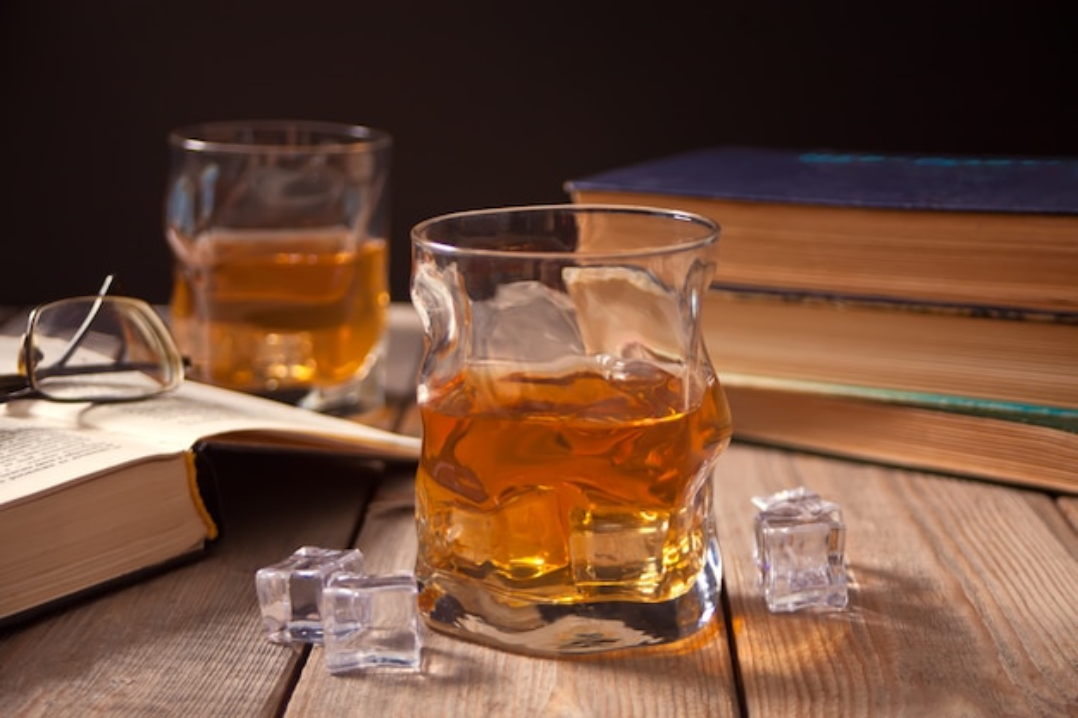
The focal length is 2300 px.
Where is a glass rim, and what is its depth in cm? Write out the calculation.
Position in the image: (636, 210)
Edges: (412, 235), (718, 231)
Size in pixels = √((718 - 412)² + (235 - 231)²) = 306 px
Real size ≈ 8.1 cm
Depth = focal length × real size / size in pixels = 2300 × 8.1 / 306 = 60.9 cm
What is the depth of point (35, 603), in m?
0.62
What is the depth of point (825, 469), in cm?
76.2
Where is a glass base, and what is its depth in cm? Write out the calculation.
Position in the image: (569, 620)
Edges: (424, 617), (713, 613)
Size in pixels = √((713 - 424)² + (617 - 613)²) = 289 px
Real size ≈ 7.5 cm
Depth = focal length × real size / size in pixels = 2300 × 7.5 / 289 = 59.7 cm
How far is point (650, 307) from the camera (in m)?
0.60
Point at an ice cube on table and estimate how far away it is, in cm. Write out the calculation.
Position in the image: (801, 551)
Edges: (789, 489), (811, 608)
Size in pixels = √((811 - 789)² + (608 - 489)²) = 121 px
Real size ≈ 3.3 cm
Depth = focal length × real size / size in pixels = 2300 × 3.3 / 121 = 62.7 cm
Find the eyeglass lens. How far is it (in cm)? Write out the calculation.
Position in the image: (100, 350)
Edges: (28, 345), (179, 357)
Size in pixels = √((179 - 28)² + (357 - 345)²) = 151 px
Real size ≈ 4.7 cm
Depth = focal length × real size / size in pixels = 2300 × 4.7 / 151 = 71.6 cm
